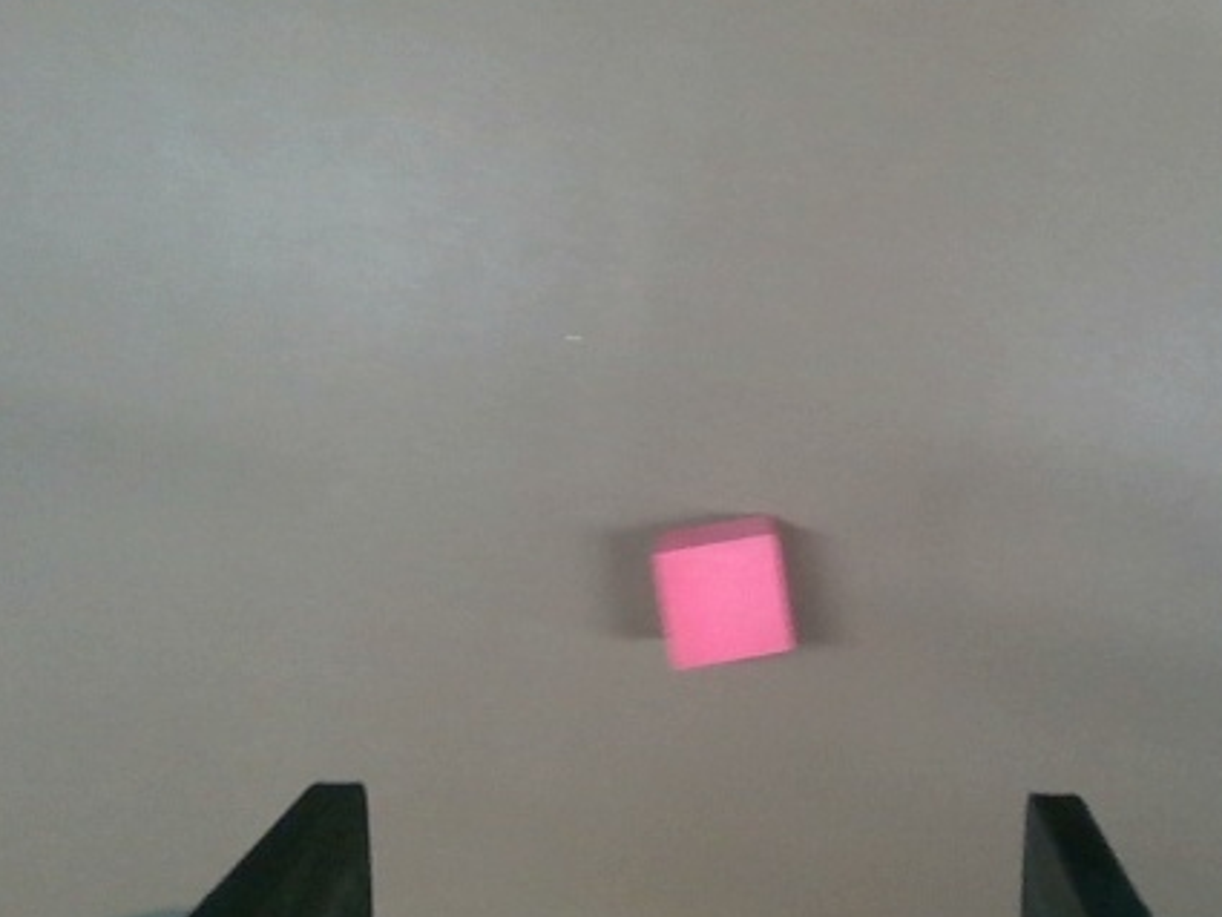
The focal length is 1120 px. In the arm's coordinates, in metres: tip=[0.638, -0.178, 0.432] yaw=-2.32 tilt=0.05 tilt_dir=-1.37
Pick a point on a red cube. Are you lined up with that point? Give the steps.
Red cube: at (723, 593)
Where the gripper would land: (725, 517)
Offset right in the picture ≈ -0.001 m
Offset up in the picture ≈ -0.031 m
Picture right, in the arm's axes = (cos(yaw), sin(yaw)) = (cos(-2.32), sin(-2.32)) = (-0.681, -0.732)
Picture up, in the arm's axes = (-sin(yaw), cos(yaw)) = (0.732, -0.681)
Move = offset right × picture right + offset up × picture up = -0.001 × (-0.681, -0.732) + (-0.031) × (0.732, -0.681) = (-0.022, 0.022) m
New position = tip + move = (0.638, -0.178) + (-0.022, 0.022) = (0.616, -0.156) m
Distance to move = √((-0.022)² + 0.022²) = 0.031 m
Lined up (within 0.02 m)? 0.031 ≥ 0.02, so no
